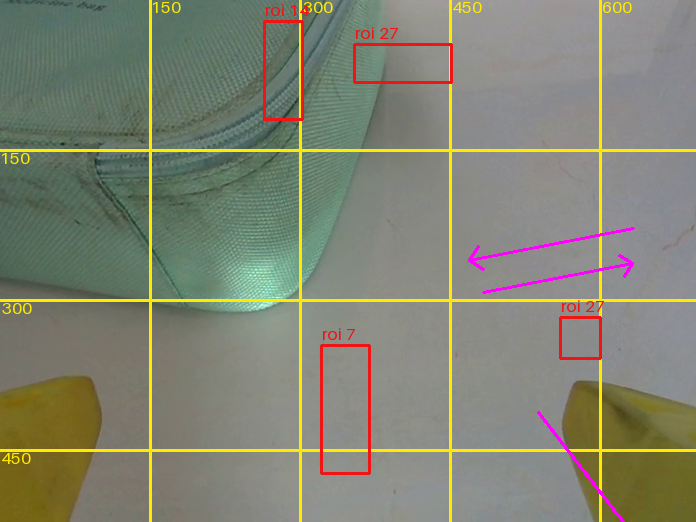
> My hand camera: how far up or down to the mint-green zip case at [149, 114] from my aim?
0.043 metres up.
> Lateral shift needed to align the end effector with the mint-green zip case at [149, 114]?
0.052 metres left.
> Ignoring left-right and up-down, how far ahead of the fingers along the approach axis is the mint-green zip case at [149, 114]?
0.065 metres.
